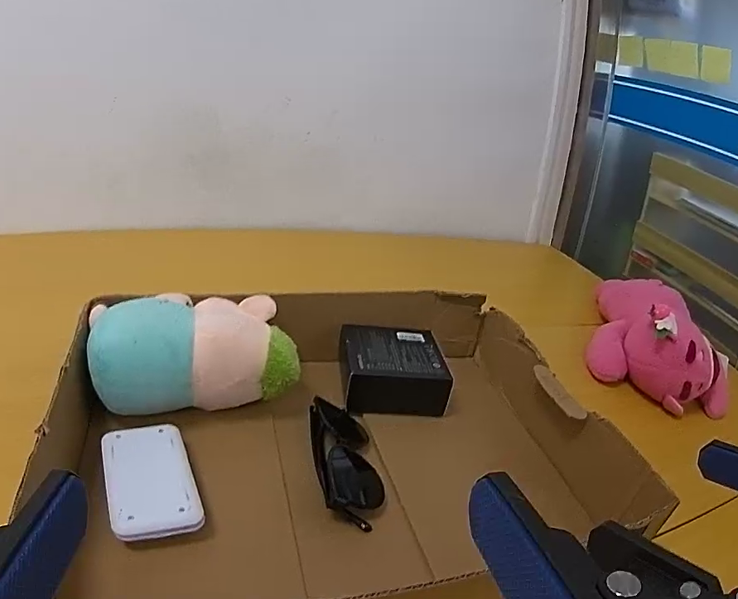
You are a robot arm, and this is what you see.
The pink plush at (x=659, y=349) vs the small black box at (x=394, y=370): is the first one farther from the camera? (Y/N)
Y
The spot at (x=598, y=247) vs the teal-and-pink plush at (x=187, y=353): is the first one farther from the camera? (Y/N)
Y
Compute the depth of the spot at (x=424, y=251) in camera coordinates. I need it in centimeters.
Somewhere near 100.0 cm.
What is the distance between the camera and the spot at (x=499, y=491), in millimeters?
Close to 107 mm.
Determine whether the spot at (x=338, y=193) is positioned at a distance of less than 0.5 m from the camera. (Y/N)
N
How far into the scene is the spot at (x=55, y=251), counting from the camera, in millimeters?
Close to 752 mm.
